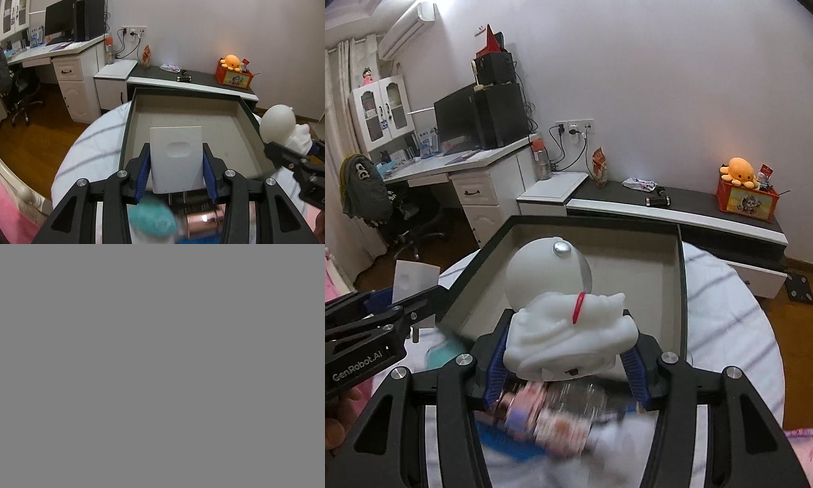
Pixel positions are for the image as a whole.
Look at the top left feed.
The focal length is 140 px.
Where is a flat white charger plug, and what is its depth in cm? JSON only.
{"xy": [177, 156], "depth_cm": 10.4}
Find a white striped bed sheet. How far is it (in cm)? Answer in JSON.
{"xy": [91, 143], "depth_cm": 24.5}
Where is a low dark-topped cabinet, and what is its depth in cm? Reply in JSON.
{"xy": [200, 77], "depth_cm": 127.9}
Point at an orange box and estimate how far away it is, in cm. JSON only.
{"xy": [234, 77], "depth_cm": 117.8}
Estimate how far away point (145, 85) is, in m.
1.076
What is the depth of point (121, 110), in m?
0.333
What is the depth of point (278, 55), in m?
1.201
